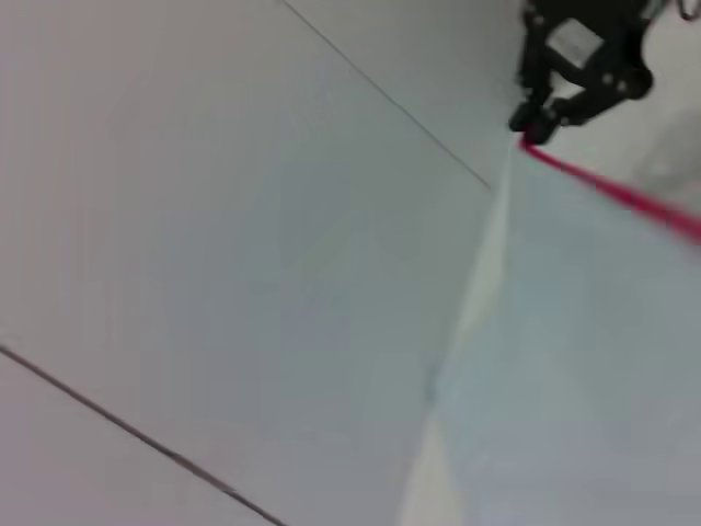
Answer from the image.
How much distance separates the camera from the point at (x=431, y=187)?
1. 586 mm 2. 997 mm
1.

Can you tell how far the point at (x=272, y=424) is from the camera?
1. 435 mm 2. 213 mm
1.

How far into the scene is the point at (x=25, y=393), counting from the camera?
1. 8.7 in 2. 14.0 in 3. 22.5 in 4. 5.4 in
2.

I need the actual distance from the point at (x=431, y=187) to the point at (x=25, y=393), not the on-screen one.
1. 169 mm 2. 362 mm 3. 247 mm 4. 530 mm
2.

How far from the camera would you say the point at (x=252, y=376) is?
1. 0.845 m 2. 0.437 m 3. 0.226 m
2.

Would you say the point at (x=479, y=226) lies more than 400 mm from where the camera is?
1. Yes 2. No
1.

